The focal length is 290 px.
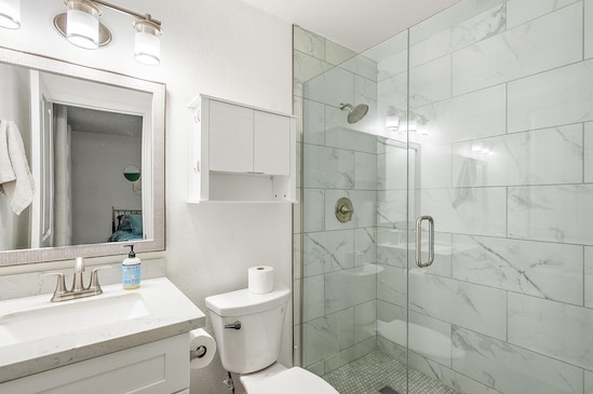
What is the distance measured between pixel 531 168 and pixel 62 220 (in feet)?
6.87

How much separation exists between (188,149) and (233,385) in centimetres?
126

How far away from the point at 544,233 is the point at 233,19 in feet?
6.32

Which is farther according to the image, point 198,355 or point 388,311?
point 388,311

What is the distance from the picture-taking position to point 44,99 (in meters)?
1.12

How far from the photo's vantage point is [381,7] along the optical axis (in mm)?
1804

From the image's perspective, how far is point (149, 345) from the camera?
835 millimetres

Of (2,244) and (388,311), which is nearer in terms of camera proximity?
(2,244)

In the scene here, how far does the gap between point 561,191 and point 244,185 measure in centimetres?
149

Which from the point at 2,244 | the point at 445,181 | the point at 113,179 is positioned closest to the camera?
the point at 2,244

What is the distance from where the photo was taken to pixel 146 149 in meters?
1.33

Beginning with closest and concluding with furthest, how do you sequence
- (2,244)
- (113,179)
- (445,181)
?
(2,244), (113,179), (445,181)

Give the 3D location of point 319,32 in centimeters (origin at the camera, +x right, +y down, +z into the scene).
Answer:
(15, -114, 204)

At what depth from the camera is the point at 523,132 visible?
1441 mm

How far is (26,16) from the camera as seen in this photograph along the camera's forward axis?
1089 millimetres

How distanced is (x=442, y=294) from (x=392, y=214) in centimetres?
55

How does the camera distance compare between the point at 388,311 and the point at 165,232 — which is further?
the point at 388,311

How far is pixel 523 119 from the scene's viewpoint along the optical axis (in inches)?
57.0

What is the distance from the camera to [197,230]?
58.2 inches

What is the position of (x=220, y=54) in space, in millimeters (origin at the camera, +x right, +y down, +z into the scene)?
(-420, -784, 1590)

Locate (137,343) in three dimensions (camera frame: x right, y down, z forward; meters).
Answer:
(-0.46, 0.42, 0.80)

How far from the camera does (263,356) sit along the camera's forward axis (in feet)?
4.59

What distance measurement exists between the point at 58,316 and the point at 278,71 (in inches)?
65.5
